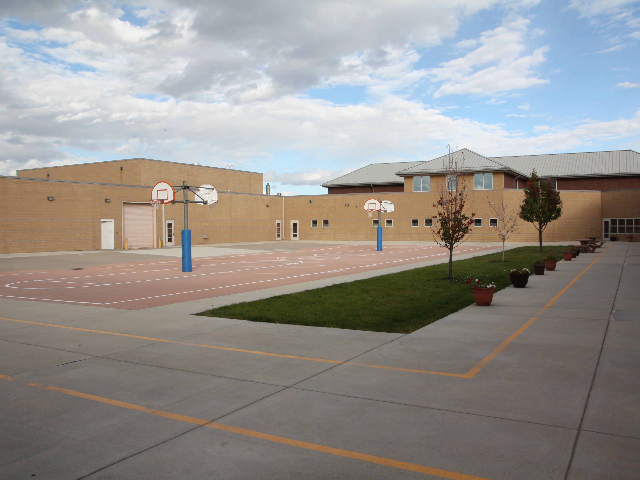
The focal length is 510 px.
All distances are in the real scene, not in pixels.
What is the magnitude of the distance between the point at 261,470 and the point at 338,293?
1044 centimetres

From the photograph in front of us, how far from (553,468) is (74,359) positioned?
21.3ft

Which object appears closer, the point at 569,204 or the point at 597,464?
the point at 597,464

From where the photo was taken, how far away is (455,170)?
23.4 meters

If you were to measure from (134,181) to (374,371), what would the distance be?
47.0 metres

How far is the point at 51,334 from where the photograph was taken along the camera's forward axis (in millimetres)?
9194

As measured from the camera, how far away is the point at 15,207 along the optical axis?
109 ft

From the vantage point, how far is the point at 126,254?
1340 inches

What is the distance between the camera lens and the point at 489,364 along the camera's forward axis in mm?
7005

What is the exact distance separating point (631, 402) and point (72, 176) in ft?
194

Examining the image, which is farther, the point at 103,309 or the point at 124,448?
the point at 103,309

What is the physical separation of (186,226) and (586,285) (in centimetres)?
1673

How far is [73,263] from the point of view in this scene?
27468mm

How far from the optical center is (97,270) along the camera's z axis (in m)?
23.7

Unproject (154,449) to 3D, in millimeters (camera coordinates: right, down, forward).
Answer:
(-1456, 1853, 4468)

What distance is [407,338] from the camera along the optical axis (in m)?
8.68

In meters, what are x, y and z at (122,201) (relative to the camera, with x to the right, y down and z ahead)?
(-15.58, -3.06, 39.95)

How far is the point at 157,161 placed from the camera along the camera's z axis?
50.2m

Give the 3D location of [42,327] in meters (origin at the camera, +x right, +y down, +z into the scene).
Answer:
(-5.44, 1.71, 9.95)

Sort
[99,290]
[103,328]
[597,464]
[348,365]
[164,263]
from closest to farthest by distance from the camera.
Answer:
[597,464]
[348,365]
[103,328]
[99,290]
[164,263]

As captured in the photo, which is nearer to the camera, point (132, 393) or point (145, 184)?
point (132, 393)

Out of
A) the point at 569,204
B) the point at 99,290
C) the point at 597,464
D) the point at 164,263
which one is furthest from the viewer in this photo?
the point at 569,204

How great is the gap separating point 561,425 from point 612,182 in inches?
2425
